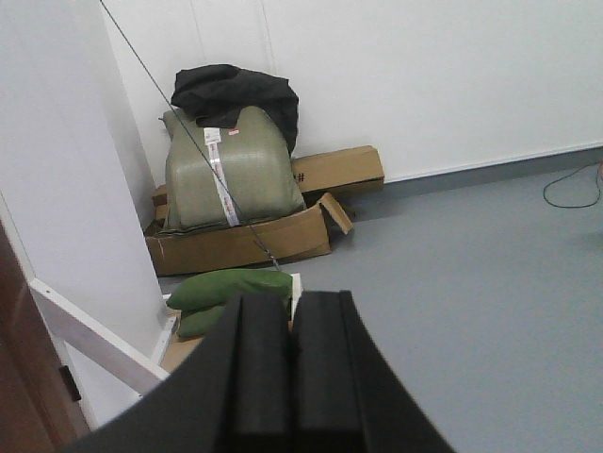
depth of pixel (276,32) relative to pixel (263,411), how much more
No need to be exact.
2.2 m.
depth of pixel (328,107) relative to pixel (462,406), how much more
No need to be exact.
1.2 m.
depth of pixel (185,39) relative to pixel (27,407), how much more
No need to be exact.
1.5 m.
Quick one: depth of pixel (528,109)? No need to be exact.
2.5 m.
Estimate the true distance between pixel (462,406) and pixel (276,32). No need to be exact.
1.8 m.
